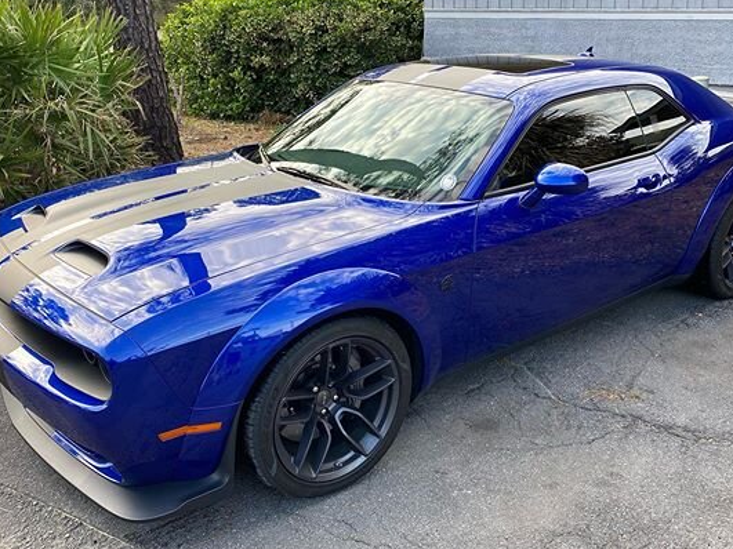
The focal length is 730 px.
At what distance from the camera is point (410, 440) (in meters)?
3.25

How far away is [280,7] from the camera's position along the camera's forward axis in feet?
32.5

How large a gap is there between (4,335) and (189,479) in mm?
932

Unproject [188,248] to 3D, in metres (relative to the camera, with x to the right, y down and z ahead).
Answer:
(-0.66, -0.09, 2.72)

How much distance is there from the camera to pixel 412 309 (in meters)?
2.91

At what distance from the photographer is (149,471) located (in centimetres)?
243

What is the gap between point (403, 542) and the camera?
8.68 ft

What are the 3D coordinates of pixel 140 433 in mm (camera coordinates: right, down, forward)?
(-715, 504, 2355)

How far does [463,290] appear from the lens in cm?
309

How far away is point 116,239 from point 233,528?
117 centimetres

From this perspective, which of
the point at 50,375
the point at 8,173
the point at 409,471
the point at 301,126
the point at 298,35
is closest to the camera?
the point at 50,375

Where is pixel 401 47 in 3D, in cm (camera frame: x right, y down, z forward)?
(49, -322, 1030)

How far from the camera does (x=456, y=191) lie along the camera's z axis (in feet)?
10.3

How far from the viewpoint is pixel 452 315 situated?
3.08 metres

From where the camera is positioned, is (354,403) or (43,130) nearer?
(354,403)

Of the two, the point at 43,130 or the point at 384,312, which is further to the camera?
the point at 43,130

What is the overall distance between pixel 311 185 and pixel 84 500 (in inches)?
62.5

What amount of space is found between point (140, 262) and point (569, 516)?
6.05ft

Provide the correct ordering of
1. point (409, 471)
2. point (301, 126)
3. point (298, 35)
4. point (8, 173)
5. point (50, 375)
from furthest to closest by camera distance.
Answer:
point (298, 35) > point (8, 173) > point (301, 126) > point (409, 471) > point (50, 375)

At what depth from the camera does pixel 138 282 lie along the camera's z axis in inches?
99.5

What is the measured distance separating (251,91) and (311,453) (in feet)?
27.5

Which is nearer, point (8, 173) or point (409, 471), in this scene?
point (409, 471)

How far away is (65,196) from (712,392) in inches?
129
